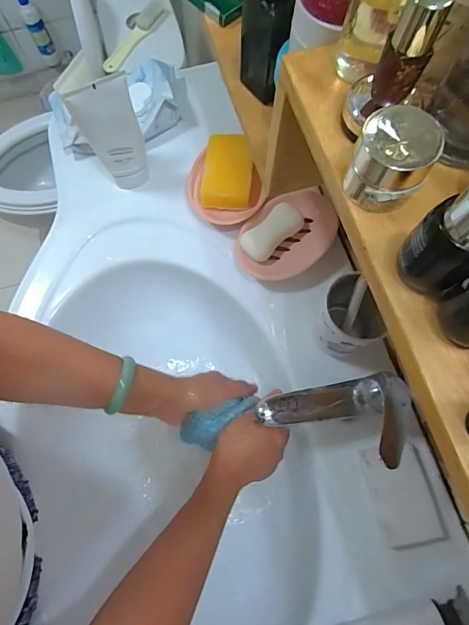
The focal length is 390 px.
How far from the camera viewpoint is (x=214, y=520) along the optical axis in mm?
404

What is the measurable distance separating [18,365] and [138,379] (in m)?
0.12

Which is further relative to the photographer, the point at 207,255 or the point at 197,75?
the point at 197,75

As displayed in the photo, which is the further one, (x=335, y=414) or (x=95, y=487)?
(x=95, y=487)

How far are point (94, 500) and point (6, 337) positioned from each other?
26.5 cm

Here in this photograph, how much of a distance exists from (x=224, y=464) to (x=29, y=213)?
100.1 cm

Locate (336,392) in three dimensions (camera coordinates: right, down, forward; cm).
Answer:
(11.2, 8.8, 44.4)

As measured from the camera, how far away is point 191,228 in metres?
0.59

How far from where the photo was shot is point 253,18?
1.186ft

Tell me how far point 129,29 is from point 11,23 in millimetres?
671

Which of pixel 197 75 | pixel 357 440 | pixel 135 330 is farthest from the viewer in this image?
pixel 197 75

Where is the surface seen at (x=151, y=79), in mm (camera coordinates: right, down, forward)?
(-133, -373, 620)

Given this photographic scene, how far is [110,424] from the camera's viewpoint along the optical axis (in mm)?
547

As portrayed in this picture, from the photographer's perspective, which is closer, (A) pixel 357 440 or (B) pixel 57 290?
(A) pixel 357 440

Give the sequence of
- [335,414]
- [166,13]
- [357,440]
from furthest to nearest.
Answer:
[166,13], [357,440], [335,414]

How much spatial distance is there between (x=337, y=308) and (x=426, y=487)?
229 mm

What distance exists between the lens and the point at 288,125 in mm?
303

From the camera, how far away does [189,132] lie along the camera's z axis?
2.059ft

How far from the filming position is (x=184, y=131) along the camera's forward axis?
63.4cm

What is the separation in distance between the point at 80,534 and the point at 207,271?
377mm

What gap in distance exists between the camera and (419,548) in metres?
0.45

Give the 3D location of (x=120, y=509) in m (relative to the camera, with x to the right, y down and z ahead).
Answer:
(-0.148, 0.254, 0.509)

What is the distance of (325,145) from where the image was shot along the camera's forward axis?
24.4 cm
